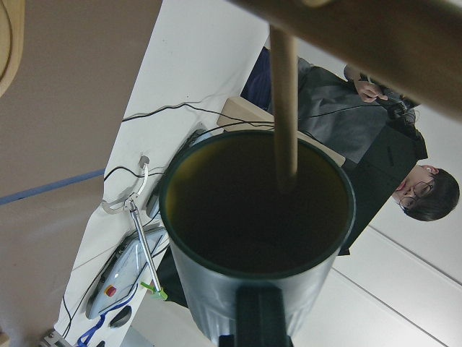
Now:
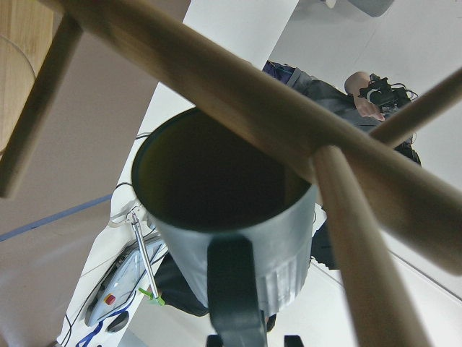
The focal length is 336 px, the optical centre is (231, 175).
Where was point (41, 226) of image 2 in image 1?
[28, 197]
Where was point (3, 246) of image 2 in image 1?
out of view
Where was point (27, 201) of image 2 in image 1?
[11, 166]
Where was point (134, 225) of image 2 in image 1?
[133, 213]
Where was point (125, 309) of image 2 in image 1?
[128, 303]
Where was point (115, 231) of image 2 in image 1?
[113, 219]
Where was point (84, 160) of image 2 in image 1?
[71, 128]
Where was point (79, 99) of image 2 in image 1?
[60, 56]
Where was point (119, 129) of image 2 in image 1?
[108, 97]
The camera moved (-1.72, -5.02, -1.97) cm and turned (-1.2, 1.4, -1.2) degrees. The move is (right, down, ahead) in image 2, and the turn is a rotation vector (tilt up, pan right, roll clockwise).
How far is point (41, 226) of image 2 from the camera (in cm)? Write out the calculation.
Match in image 1: (28, 197)
Lens distortion: small
Without the rotation = (28, 197) rotated by (1.2, -1.4, 1.2) degrees = (16, 186)
Shift in y = 186 - 226 = -40 px
Pixels from centre = 186 - 175 = 11 px
Depth = (focal length * move down - pixels from centre * move ahead) / shift = (336 * (-5.02) - 11 * (-1.97)) / (-40) = (-1686.72 - (-21.67)) / (-40) = -1665.05 / (-40) = 41.6 cm
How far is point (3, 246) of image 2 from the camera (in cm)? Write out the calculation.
Match in image 1: out of view, so can't triangulate
Depth by eye: about 37.8 cm
